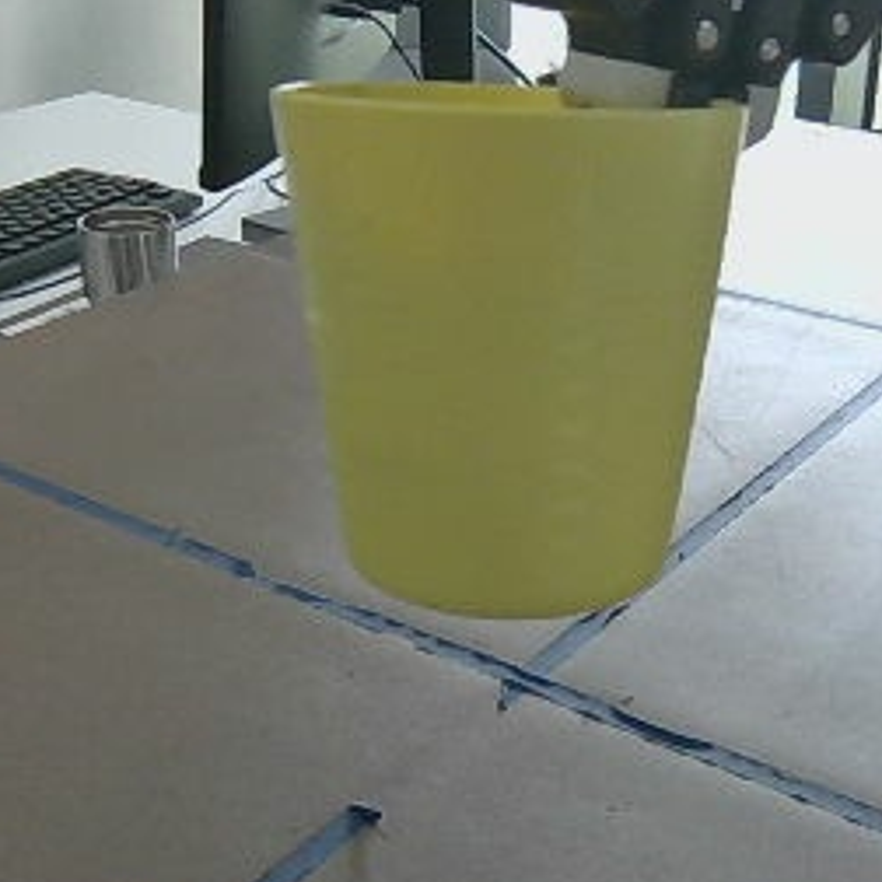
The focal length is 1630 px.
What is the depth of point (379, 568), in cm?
33.7
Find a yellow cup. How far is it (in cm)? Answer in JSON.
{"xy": [505, 243], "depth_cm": 29.0}
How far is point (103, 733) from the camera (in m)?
0.547
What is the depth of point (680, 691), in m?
0.579
